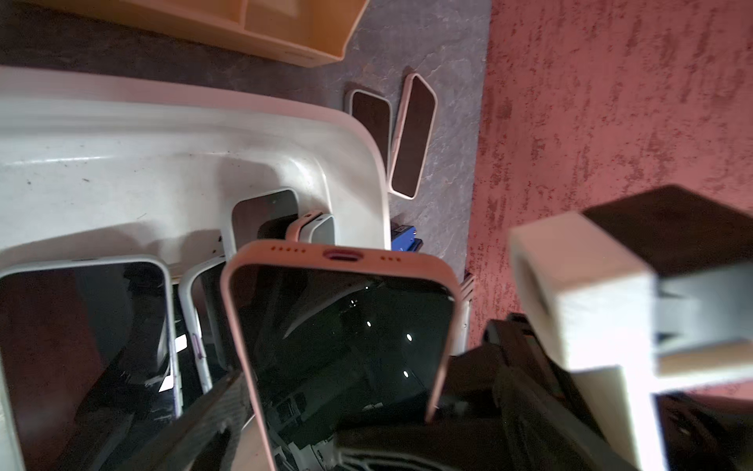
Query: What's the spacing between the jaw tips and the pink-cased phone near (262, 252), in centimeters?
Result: 5.8 centimeters.
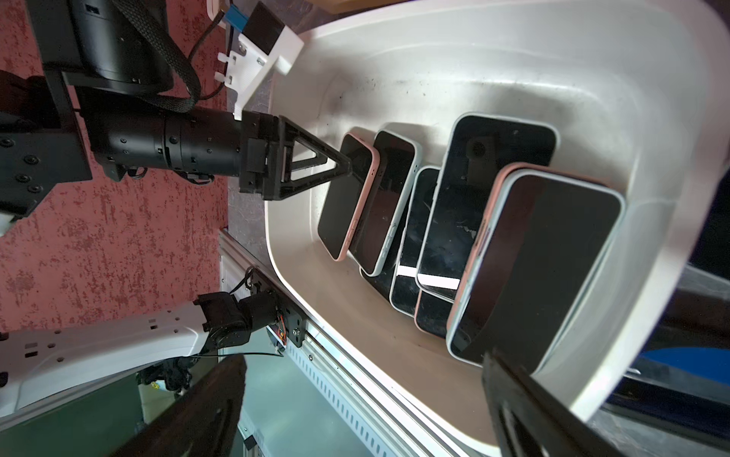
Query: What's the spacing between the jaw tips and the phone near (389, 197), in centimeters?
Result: 20.9 centimeters.
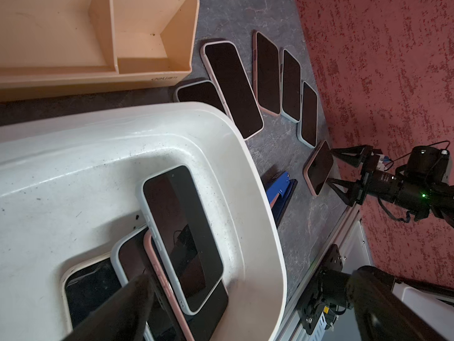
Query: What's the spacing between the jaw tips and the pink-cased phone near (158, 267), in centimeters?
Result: 16.0 centimeters.
